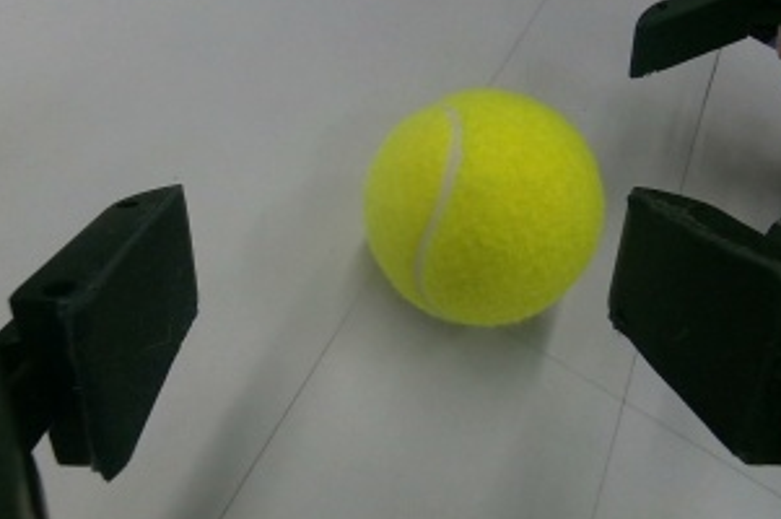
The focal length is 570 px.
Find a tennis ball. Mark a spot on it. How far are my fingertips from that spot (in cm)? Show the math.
Where the fingertips would meet: pixel (393, 245), depth ≈ 10.8 cm
Tennis ball: pixel (483, 203), depth ≈ 13.4 cm
Forward = object depth - fingertip depth = 13.4 - 10.8 = 2.6 cm
Right of the fingertips ≈ 2.3 cm
Down from the fingertips ≈ -1.1 cm
Distance = √(forward² + right² + down²) = √(2.6² + 2.3² + (-1.1)²) = 3.6 cm
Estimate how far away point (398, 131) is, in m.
0.153
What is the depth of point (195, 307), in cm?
10.9
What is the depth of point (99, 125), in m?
0.185
